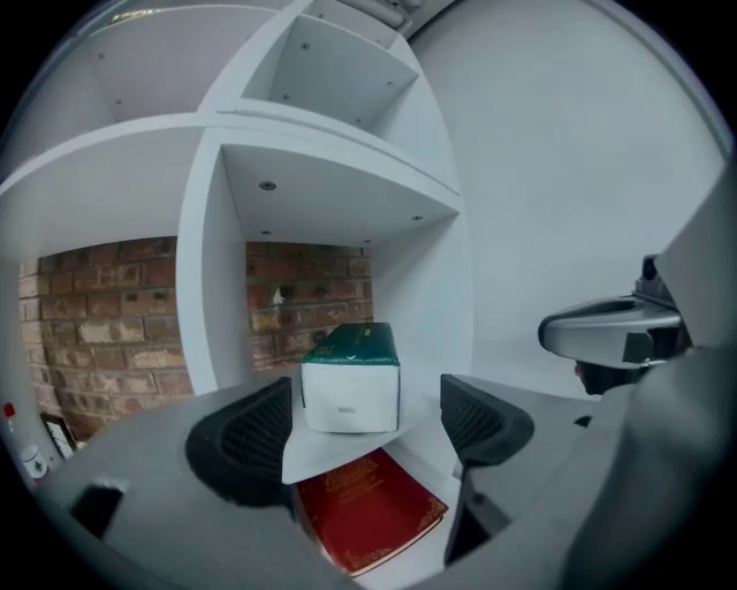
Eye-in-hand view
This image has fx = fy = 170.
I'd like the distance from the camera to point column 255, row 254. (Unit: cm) 33.9 cm
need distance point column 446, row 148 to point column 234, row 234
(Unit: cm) 31.4 cm
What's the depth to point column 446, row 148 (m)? 0.208 m
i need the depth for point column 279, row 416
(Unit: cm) 6.4 cm
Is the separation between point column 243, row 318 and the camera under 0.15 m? no
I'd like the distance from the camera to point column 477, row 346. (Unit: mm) 223 mm
